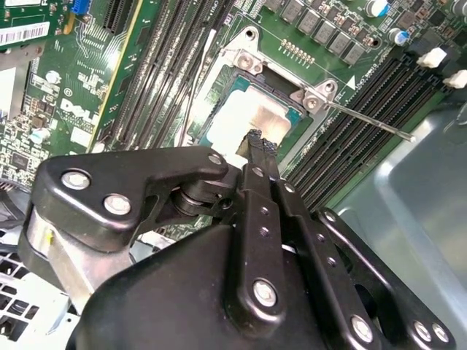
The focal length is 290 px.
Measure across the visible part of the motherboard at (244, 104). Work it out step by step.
Actual size ≈ 26.3 cm
Edges: (22, 104), (436, 104)
Apparent size = 436 - 22 = 414 px
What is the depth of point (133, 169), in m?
0.08
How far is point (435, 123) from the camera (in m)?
0.18
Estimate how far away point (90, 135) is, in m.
0.20
